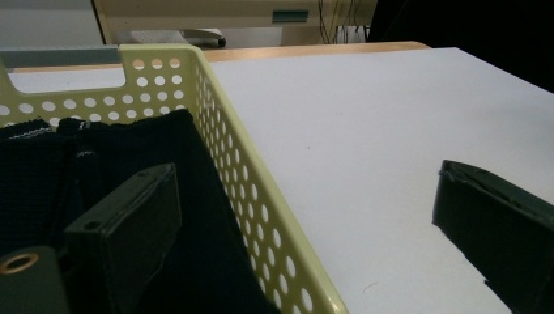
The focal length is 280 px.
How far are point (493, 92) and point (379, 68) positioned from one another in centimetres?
18.7

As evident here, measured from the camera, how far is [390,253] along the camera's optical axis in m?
0.214

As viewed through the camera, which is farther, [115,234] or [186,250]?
[186,250]

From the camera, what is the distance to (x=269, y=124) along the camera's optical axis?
32.2cm

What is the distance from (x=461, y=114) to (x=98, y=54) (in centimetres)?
43.7

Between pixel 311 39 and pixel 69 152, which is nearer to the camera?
pixel 69 152

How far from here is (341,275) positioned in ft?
0.642

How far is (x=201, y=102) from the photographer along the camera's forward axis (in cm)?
24.9

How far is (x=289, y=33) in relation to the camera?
203.0 cm

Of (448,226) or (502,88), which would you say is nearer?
(448,226)

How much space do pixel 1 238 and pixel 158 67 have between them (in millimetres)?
170

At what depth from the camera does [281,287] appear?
13.5cm

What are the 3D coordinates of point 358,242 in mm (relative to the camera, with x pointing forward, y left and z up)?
(217, -62, -66)

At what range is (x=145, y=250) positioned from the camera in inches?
2.86

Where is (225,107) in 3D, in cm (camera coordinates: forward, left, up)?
(18.6, 3.4, 3.2)

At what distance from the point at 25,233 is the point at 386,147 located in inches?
12.03

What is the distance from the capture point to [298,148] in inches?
11.64
